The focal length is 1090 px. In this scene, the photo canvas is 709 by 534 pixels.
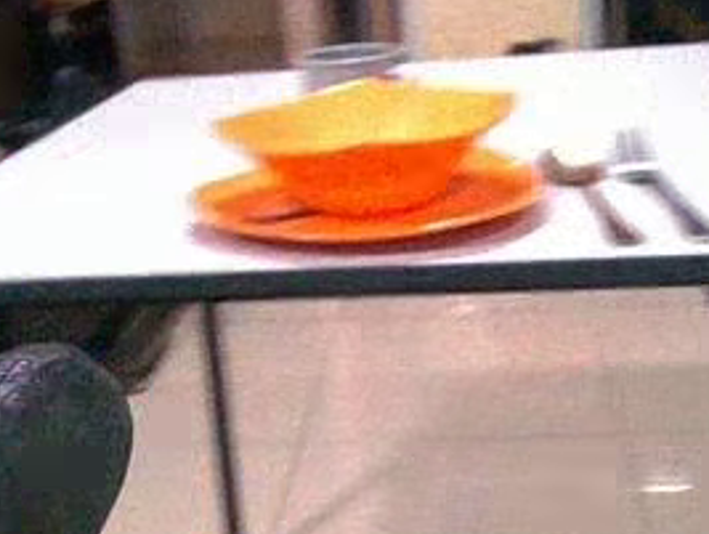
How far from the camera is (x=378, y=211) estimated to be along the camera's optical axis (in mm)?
707

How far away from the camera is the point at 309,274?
0.668 metres

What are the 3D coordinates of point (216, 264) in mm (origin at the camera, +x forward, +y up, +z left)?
(691, 1, 88)

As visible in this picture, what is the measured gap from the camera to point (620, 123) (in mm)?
877

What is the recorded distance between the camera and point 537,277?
644 millimetres

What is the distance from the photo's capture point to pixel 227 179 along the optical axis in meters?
0.812

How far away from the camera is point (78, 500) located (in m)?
0.089

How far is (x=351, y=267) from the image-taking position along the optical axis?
2.178ft

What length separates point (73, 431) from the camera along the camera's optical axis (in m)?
0.089

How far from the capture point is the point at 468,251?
0.670 m

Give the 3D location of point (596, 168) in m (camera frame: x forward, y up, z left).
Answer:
(0.765, 0.069, -0.171)
